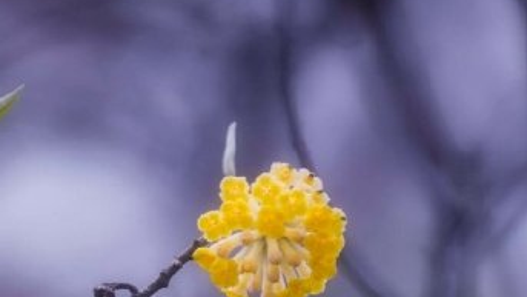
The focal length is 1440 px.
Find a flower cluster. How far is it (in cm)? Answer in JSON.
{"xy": [272, 237], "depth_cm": 45.4}
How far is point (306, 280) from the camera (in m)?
0.465
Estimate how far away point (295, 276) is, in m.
0.465
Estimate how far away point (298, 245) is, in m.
0.458
